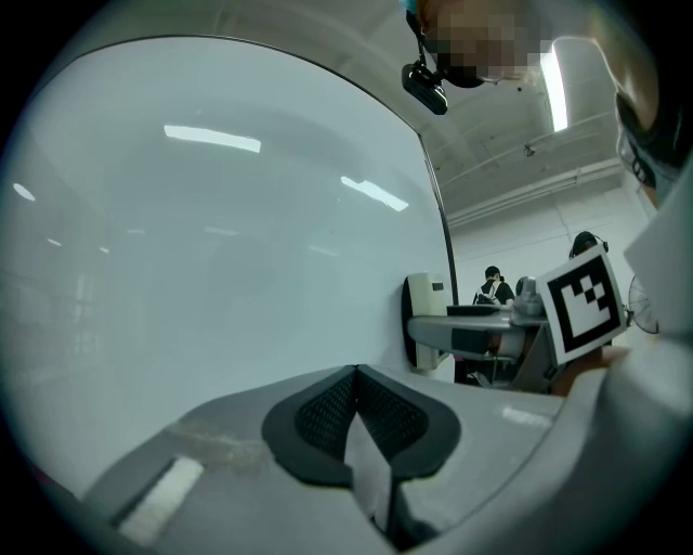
**Question:** What's the distance to the spot at pixel (237, 261) from the camera position? Use cm.
**Answer:** The distance between the camera and the spot at pixel (237, 261) comes out to 10.7 cm.

**Question:** dist the spot at pixel (255, 242) to the spot at pixel (472, 235)? Use cm.
**Answer:** The distance separating the spot at pixel (255, 242) and the spot at pixel (472, 235) is roughly 337.8 cm.

**Question:** Find the depth of the spot at pixel (255, 242). Use cm.
**Answer:** The range from the camera to the spot at pixel (255, 242) is 11.7 cm.

**Question:** Depth of the spot at pixel (472, 235) from the viewer? Use cm.
**Answer:** The distance between the camera and the spot at pixel (472, 235) comes out to 249.1 cm.

**Question:** Which of the spot at pixel (414, 357) and the spot at pixel (455, 341) is at the greater distance from the camera?
**Answer:** Checking the spot at pixel (414, 357) against the spot at pixel (455, 341), the farther from the camera turns out to be the spot at pixel (414, 357).

**Question:** At what distance from the camera does the spot at pixel (203, 209) appear? Use cm.
**Answer:** The estimated depth of the spot at pixel (203, 209) from the camera is 9.5 cm.

**Question:** How far from the camera would you say the spot at pixel (292, 226) is? Use cm.
**Answer:** The z-distance from the camera to the spot at pixel (292, 226) is 13.7 cm.

**Question:** How far is the spot at pixel (292, 226) away from the spot at pixel (455, 341)? Use cm.
**Answer:** The distance from the spot at pixel (292, 226) to the spot at pixel (455, 341) is 18.1 cm.

